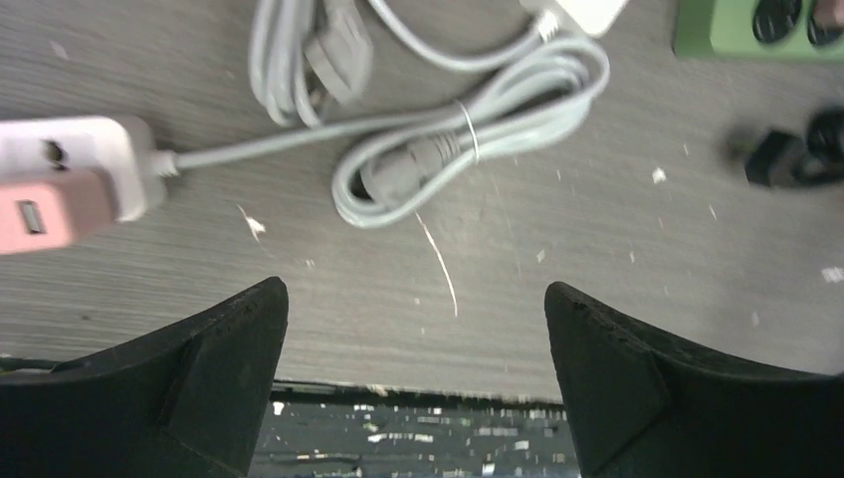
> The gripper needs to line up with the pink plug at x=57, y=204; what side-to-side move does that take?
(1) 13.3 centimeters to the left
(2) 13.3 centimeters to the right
1
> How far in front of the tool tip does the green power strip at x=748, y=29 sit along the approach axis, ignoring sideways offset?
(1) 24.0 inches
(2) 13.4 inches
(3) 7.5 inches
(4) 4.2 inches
3
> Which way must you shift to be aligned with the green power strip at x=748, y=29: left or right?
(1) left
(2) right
2
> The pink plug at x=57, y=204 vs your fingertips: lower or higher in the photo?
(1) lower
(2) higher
2
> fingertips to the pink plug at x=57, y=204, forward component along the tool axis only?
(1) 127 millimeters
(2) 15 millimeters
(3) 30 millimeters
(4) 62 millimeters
3
